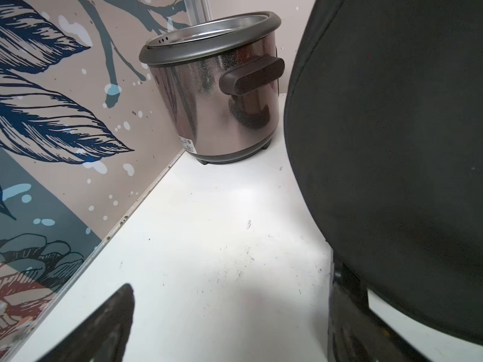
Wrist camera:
- fingertip-to-steel cooker pot @ (216, 65) displacement: left: 0.6 inches, up: 3.5 inches and forward: 8.0 inches
